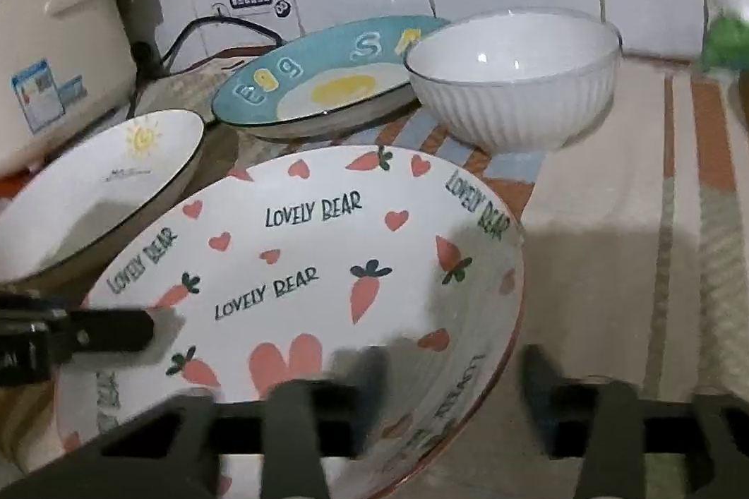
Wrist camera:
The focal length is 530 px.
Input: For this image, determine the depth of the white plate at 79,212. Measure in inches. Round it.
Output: 13 in
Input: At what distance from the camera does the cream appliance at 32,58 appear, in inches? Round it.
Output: 15 in
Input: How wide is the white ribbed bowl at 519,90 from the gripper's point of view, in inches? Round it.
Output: 4 in
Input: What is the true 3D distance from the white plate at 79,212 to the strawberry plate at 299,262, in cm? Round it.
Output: 25 cm
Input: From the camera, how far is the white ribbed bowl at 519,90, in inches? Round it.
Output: 9 in
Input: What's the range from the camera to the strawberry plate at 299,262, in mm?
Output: 242 mm
